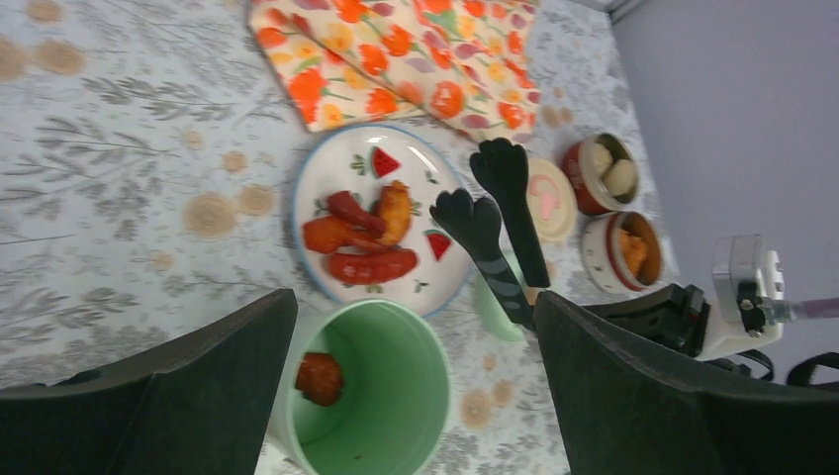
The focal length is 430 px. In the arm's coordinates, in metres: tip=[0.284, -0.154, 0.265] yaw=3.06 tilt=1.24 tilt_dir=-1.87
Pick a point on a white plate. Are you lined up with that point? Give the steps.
White plate: at (336, 168)
Where the gripper would land, going straight down: (256, 340)
Gap right in the picture: about 0.054 m
Gap up in the picture: about 0.168 m
Picture right, in the arm's axes = (cos(yaw), sin(yaw)) = (cos(3.06), sin(3.06)) = (-0.997, 0.082)
Picture up, in the arm's axes = (-sin(yaw), cos(yaw)) = (-0.082, -0.997)
Move = gap right * picture right + gap up * picture up = 0.054 * (-0.997, 0.082) + 0.168 * (-0.082, -0.997) = (-0.068, -0.163) m
New position = tip + move = (0.284, -0.154) + (-0.068, -0.163) = (0.216, -0.317) m
Distance to move = sqrt((-0.068)^2 + (-0.163)^2) = 0.177 m
Lined up (within 0.02 m)? 0.177 >= 0.02, so no
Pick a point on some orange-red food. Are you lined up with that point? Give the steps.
Orange-red food: at (356, 269)
Where the gripper would land, going straight down: (256, 340)
Gap right in the picture: about 0.072 m
Gap up in the picture: about 0.064 m
Picture right, in the arm's axes = (cos(yaw), sin(yaw)) = (cos(3.06), sin(3.06)) = (-0.997, 0.082)
Picture up, in the arm's axes = (-sin(yaw), cos(yaw)) = (-0.082, -0.997)
Move = gap right * picture right + gap up * picture up = 0.072 * (-0.997, 0.082) + 0.064 * (-0.082, -0.997) = (-0.077, -0.058) m
New position = tip + move = (0.284, -0.154) + (-0.077, -0.058) = (0.207, -0.212) m
Distance to move = sqrt((-0.077)^2 + (-0.058)^2) = 0.096 m
Lined up (within 0.02 m)? 0.096 >= 0.02, so no
